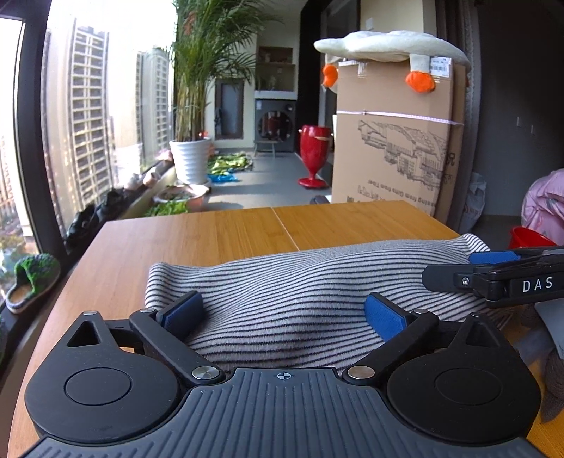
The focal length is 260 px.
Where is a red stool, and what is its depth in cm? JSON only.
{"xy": [314, 152], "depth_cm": 201.6}
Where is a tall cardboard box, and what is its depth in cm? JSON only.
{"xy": [391, 141], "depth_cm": 76.7}
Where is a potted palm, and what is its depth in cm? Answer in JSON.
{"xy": [192, 159], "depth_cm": 178.4}
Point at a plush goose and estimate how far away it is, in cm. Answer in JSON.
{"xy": [388, 46], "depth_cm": 56.5}
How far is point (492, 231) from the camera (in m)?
1.453
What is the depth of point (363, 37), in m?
0.658
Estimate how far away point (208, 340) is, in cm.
11.7
